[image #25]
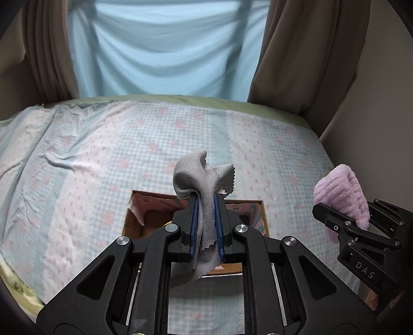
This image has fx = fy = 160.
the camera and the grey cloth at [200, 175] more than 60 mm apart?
Yes.
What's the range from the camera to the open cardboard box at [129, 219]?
298 mm.
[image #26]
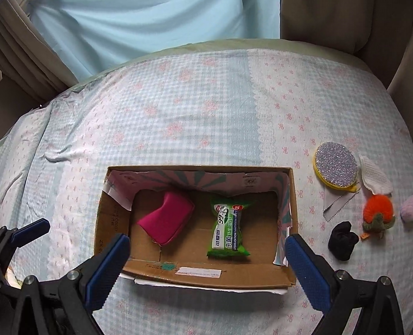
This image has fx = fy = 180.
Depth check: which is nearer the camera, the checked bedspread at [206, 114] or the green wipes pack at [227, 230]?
The green wipes pack.
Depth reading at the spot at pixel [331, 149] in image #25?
750 mm.
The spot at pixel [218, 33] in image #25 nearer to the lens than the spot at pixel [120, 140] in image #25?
No.
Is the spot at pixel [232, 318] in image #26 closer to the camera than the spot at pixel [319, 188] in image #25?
No.
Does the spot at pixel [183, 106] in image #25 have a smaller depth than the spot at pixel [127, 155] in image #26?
No.
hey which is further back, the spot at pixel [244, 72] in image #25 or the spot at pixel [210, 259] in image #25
The spot at pixel [244, 72] in image #25.
